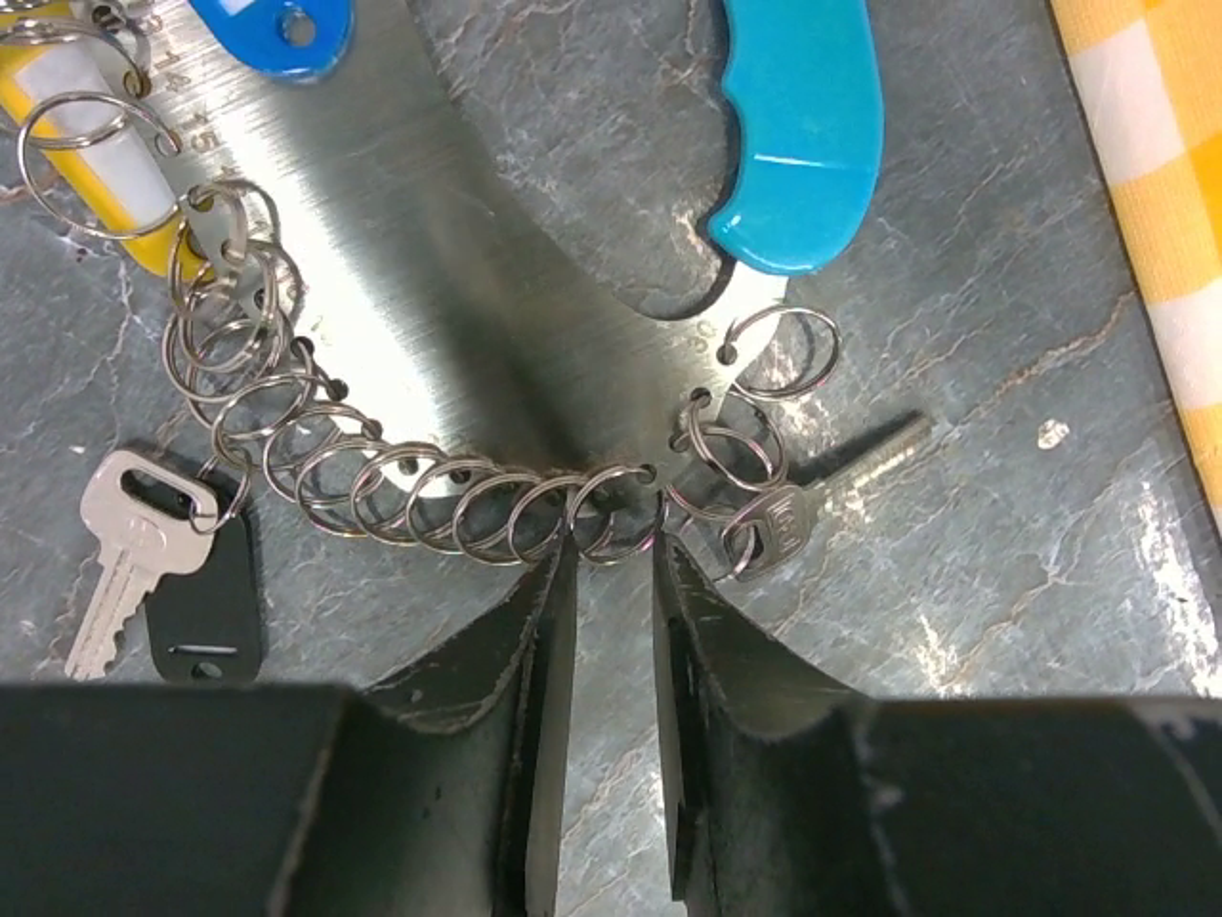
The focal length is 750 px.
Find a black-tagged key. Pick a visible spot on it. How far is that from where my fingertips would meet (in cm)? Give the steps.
Where the fingertips would meet: at (613, 555), depth ≈ 14.9 cm
Black-tagged key: at (205, 621), depth ≈ 15.0 cm
Forward = object depth - fingertip depth = 15.0 - 14.9 = 0.1 cm
Right of the fingertips ≈ -8.2 cm
Down from the fingertips ≈ 1.4 cm
Distance = sqrt(forward^2 + right^2 + down^2) = sqrt(0.1^2 + (-8.2)^2 + 1.4^2) = 8.3 cm
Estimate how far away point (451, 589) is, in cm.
15.7
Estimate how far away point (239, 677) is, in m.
0.15
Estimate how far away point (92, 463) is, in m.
0.14
